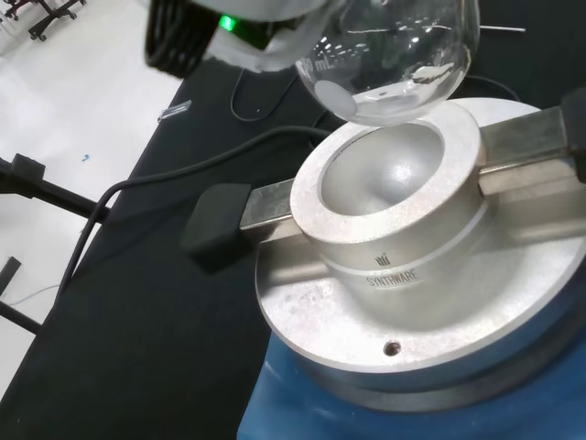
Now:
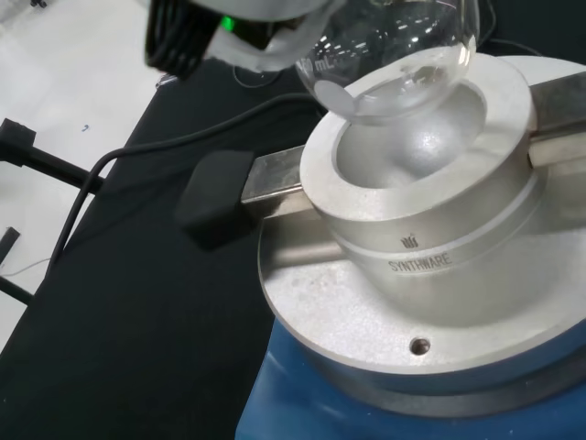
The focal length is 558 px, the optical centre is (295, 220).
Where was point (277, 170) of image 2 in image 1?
[271, 200]
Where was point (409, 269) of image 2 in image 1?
[384, 284]
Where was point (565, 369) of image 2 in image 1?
[516, 366]
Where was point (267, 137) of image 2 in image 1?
[263, 167]
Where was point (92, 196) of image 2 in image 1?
[99, 225]
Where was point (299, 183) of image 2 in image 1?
[290, 212]
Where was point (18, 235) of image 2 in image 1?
[20, 264]
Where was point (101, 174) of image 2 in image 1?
[107, 205]
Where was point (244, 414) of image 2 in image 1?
[244, 417]
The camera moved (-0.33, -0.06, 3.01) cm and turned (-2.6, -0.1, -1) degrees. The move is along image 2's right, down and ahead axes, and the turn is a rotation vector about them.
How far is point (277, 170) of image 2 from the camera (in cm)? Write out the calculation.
Same point in image 1: (271, 200)
Lens distortion: small
Without the rotation = (271, 200) rotated by (2.6, 0.1, 1) degrees = (272, 174)
Parallax in x = 272 − 277 = -5 px, too small to triangulate
Depth ≈ 21.3 cm
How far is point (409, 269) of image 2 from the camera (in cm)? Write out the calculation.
Same point in image 1: (384, 284)
Lens distortion: small
Without the rotation = (384, 284) rotated by (2.6, 0.1, 1) degrees = (384, 260)
Parallax in x = 384 − 409 = -25 px
Pixels from centre = 384 − 295 = 89 px
Depth = (focal length × move right − pixels from centre × move ahead) ÷ parallax = (558 × (-0.33) − 89 × 3.01) ÷ (-25) = (-184.14 − 267.89) ÷ (-25) = -452.03 ÷ (-25) = 18.1 cm
